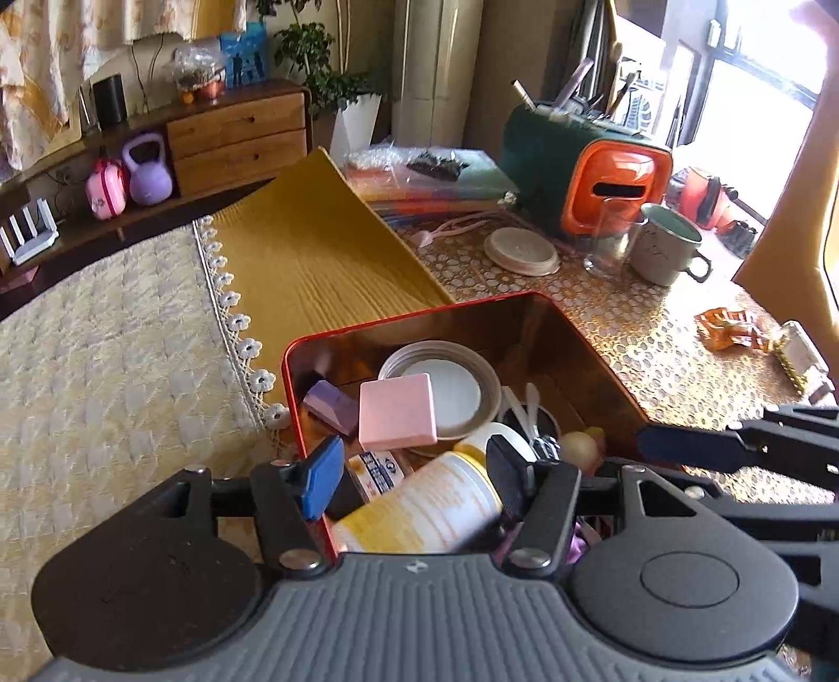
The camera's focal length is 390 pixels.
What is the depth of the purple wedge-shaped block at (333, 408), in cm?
24.2
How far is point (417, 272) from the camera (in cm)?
35.9
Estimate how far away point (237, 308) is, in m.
0.322
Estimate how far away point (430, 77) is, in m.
1.262
